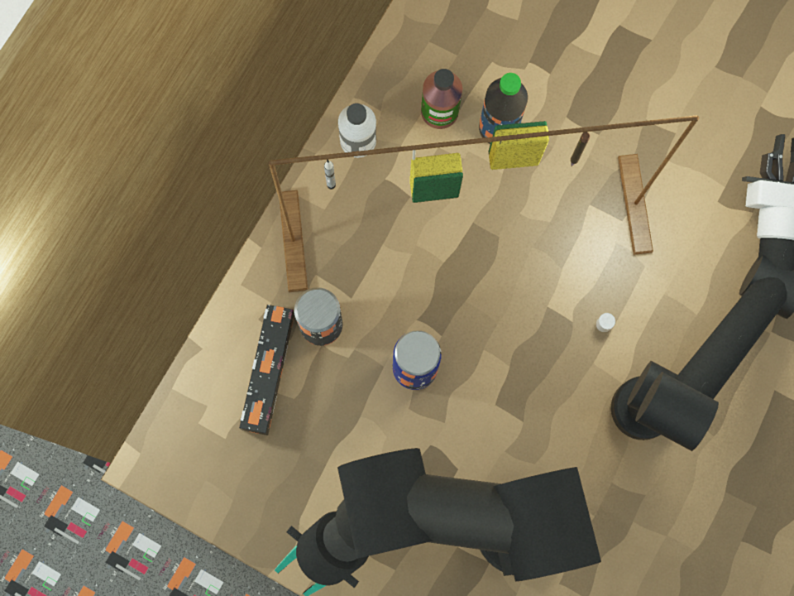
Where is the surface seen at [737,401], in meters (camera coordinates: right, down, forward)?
(0.518, 0.157, 1.862)

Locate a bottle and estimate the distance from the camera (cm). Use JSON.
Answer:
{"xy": [357, 128], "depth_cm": 183.7}

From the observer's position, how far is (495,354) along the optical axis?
1872mm

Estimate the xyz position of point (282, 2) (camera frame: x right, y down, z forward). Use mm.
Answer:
(-204, -524, 2175)

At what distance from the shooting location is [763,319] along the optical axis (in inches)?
67.97

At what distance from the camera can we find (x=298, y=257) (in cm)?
188.8

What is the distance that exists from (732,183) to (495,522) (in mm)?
801

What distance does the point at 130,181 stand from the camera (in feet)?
6.31

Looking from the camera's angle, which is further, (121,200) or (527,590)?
(121,200)

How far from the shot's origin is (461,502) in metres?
1.43

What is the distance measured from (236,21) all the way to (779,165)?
2.918 ft

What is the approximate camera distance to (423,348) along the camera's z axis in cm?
172.6

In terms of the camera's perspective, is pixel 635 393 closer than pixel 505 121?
Yes

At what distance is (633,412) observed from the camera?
1.80 m

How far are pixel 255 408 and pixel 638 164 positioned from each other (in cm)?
70.9

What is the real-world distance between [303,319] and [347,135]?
29.7cm

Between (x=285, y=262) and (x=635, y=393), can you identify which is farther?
(x=285, y=262)

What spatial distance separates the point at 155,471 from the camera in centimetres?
183.0
